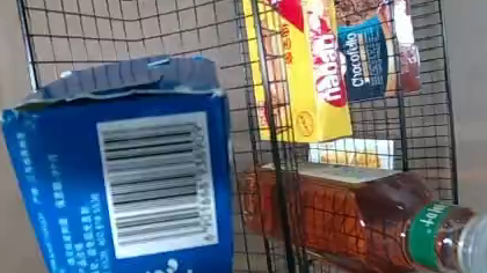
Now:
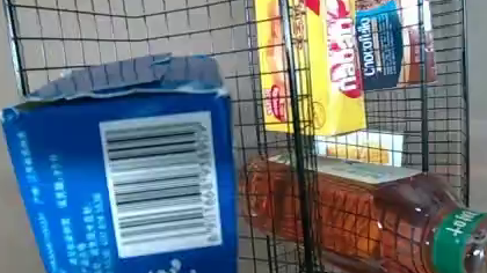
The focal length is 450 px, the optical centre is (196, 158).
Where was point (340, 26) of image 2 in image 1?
[323, 41]
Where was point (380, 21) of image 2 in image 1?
[366, 35]
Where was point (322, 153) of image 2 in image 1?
[315, 159]
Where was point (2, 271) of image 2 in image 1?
out of view
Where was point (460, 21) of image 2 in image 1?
[441, 33]
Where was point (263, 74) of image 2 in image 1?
[256, 86]
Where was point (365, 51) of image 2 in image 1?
[353, 63]
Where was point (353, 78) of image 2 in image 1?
[337, 88]
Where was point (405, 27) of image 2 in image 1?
[389, 39]
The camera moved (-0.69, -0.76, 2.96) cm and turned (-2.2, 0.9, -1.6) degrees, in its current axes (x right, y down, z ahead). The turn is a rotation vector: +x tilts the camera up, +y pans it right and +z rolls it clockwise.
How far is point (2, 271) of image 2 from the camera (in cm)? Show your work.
Match in image 1: out of view, so can't triangulate
Estimated depth ≈ 90.1 cm
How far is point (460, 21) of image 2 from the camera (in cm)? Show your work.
Match in image 1: (441, 33)
Lens distortion: small
Without the rotation = (441, 33) rotated by (2.2, -0.9, 1.6) degrees = (438, 22)
Shift in x = 438 - 460 = -22 px
Pixels from centre = 438 - 196 = 242 px
Depth = (focal length * move right - pixels from centre * move ahead) / shift = (450 * (-0.69) - 242 * 2.96) / (-22) = (-310.5 - 716.32) / (-22) = -1026.82 / (-22) = 46.7 cm
